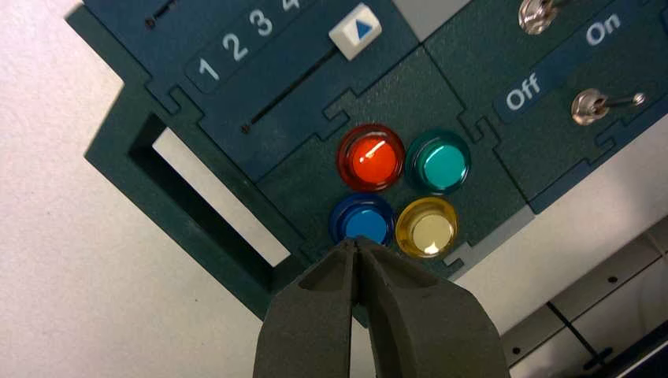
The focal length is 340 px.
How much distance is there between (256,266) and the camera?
0.593ft

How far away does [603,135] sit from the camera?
175mm

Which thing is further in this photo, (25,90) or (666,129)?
(666,129)

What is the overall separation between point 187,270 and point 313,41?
193 millimetres

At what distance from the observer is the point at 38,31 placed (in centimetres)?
20.5

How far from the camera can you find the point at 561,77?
0.541ft

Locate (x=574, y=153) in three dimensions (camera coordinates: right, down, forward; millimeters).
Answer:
(126, -20, 176)

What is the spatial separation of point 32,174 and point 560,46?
0.32 metres

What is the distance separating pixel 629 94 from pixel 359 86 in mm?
139

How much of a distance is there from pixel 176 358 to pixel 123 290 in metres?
0.07

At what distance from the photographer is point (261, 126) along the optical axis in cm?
15.4

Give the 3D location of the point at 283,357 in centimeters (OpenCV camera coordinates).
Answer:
(-1.0, 3.4, 6.9)

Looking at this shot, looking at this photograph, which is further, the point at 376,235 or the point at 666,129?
the point at 666,129

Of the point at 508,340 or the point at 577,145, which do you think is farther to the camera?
the point at 508,340

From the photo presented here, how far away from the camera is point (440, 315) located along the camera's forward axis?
0.243ft

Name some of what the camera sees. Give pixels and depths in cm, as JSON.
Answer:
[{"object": "white slider", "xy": [355, 32], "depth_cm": 13.7}, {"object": "blue button", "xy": [367, 225], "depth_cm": 16.4}]

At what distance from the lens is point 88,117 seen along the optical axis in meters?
0.22

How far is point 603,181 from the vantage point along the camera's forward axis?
277 mm
